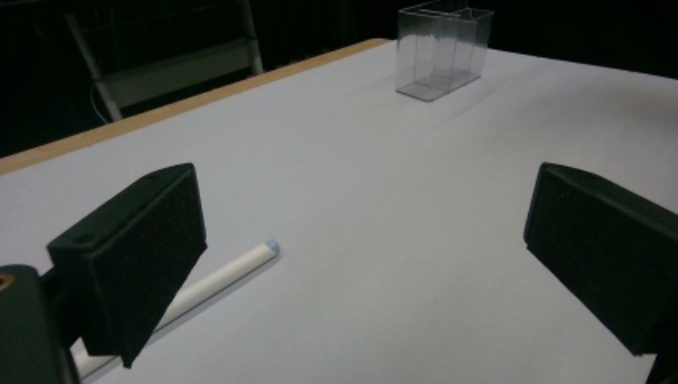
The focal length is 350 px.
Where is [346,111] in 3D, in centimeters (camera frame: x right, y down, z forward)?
(0.9, -10.4, 44.4)

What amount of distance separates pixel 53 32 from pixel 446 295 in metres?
1.830

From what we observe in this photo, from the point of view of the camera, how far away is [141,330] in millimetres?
68

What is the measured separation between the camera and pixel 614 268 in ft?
0.223

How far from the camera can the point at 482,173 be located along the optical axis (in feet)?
1.053

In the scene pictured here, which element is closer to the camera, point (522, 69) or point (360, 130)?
point (360, 130)

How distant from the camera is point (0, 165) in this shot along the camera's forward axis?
0.416 m

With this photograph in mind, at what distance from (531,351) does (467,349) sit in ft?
0.113

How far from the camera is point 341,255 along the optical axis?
252mm

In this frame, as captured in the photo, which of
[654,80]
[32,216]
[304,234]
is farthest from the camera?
[654,80]

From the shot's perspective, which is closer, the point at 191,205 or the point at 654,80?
the point at 191,205

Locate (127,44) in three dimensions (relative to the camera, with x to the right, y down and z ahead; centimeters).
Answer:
(-101.4, -70.9, 164.7)

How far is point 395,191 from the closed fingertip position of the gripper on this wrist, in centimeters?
19.9

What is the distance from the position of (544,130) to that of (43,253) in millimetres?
484

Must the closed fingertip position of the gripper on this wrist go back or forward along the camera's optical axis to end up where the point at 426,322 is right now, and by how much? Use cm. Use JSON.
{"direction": "forward", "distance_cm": 9.4}

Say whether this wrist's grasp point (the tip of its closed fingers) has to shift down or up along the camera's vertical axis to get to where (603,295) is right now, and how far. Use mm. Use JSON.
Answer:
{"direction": "down", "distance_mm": 19}

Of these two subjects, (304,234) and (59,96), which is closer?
(304,234)

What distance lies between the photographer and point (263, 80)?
593 millimetres

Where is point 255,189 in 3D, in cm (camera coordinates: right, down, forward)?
(-7.8, -0.2, 32.3)

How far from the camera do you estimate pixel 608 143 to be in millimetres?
348

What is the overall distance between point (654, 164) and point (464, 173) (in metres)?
0.173

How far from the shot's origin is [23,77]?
1393 mm

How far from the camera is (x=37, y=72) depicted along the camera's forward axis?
141.5cm

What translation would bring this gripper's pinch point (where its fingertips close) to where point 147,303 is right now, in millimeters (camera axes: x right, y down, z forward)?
(-48, 20, -43)

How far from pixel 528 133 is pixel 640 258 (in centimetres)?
35.3

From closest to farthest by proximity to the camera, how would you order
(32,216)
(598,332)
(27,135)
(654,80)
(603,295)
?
(603,295)
(598,332)
(32,216)
(654,80)
(27,135)

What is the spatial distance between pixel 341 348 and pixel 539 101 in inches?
15.81
